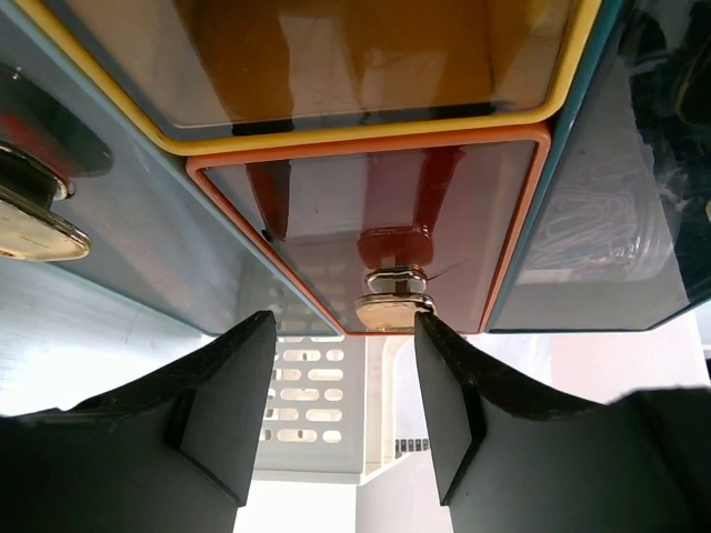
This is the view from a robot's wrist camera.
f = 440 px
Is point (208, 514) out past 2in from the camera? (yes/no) Yes.
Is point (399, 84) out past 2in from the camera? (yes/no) Yes.
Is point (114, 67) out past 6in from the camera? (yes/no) No.
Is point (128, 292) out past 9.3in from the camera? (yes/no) No.
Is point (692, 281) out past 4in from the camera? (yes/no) Yes.
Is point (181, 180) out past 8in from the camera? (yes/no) No.
